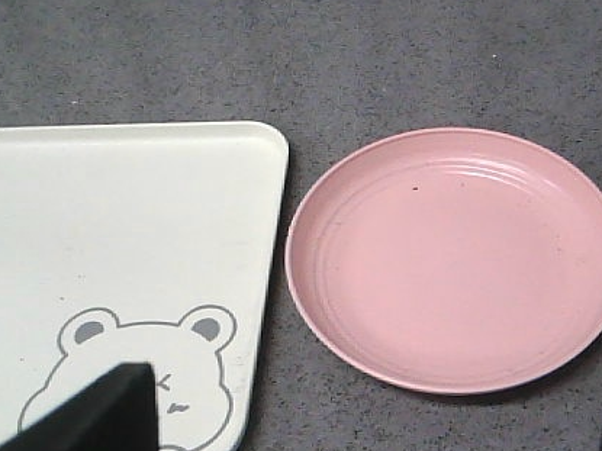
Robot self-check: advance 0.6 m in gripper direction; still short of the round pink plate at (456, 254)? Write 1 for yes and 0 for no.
0
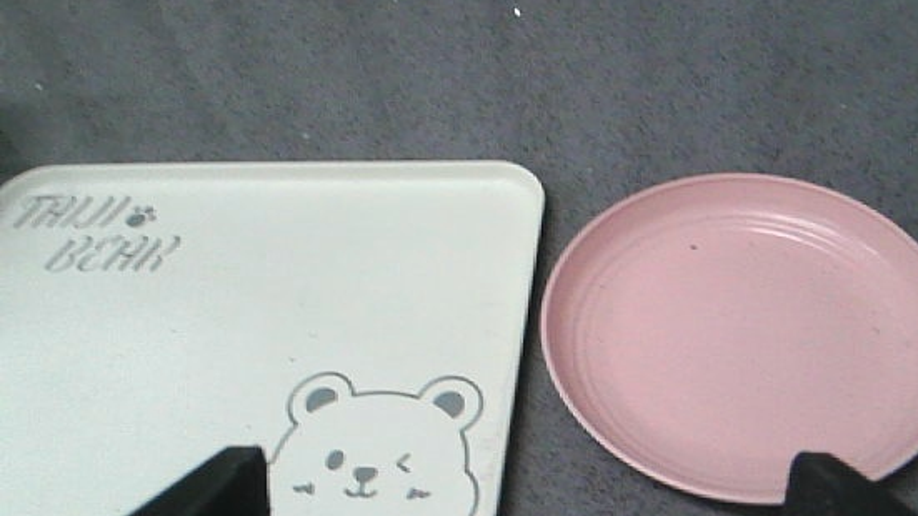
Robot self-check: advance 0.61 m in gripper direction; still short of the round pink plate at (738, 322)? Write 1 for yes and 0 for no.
0
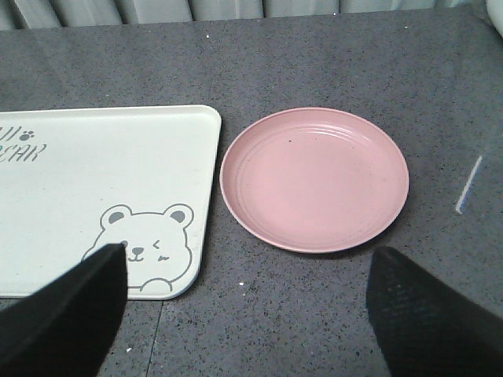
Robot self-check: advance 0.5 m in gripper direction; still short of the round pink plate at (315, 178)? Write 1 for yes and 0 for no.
0
